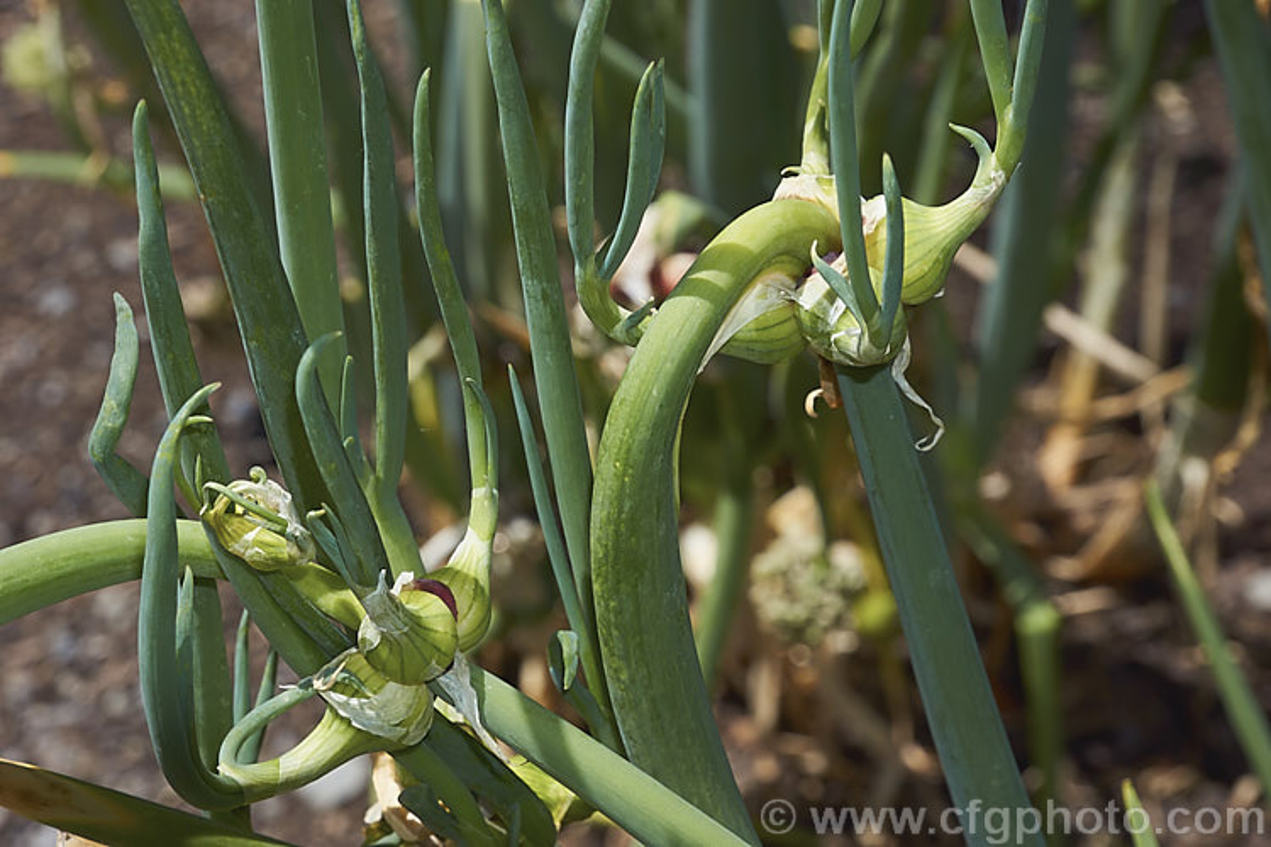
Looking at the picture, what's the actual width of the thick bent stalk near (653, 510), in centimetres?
1.6cm
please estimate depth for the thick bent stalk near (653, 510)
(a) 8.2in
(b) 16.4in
(b)
